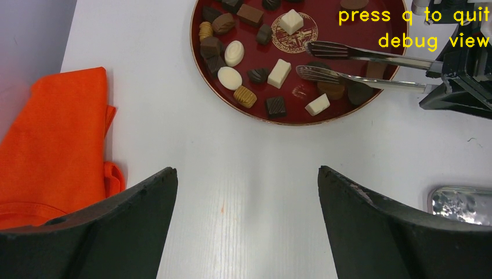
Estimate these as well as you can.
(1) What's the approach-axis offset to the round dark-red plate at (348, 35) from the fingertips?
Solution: 10.5 in
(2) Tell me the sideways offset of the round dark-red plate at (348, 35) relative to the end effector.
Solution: right 5.8 in
